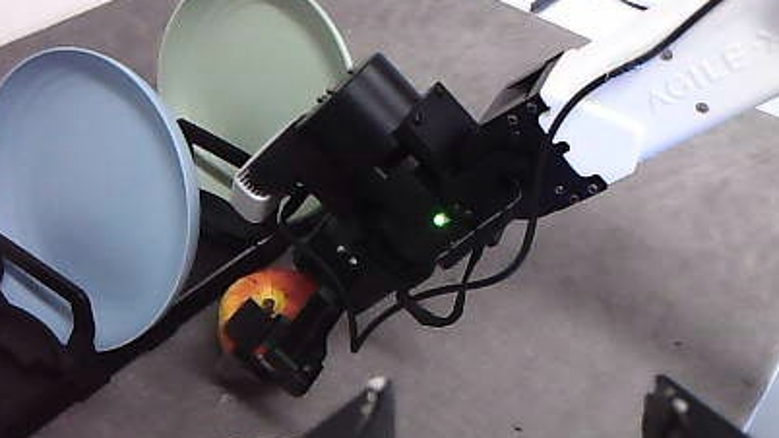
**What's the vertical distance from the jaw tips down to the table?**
0.397 m.

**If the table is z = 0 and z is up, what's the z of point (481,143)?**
0.221 m.

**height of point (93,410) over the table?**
0.000 m.

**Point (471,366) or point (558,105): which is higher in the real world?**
Point (558,105).

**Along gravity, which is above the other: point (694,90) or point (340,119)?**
Point (694,90).

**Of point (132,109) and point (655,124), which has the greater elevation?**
Point (655,124).

